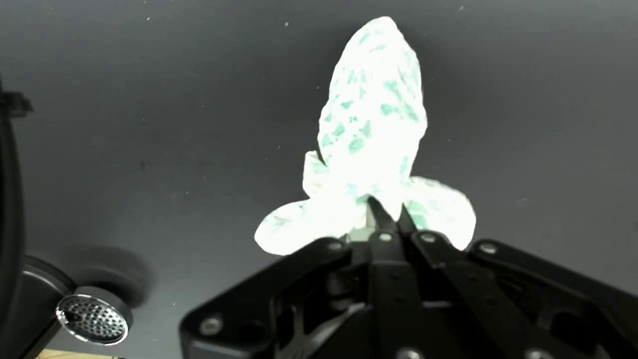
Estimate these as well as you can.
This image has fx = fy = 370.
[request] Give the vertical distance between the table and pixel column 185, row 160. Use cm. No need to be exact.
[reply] 0 centimeters.
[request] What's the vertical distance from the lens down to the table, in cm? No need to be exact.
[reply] 34 centimeters.
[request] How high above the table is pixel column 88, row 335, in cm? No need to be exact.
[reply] 3 centimeters.
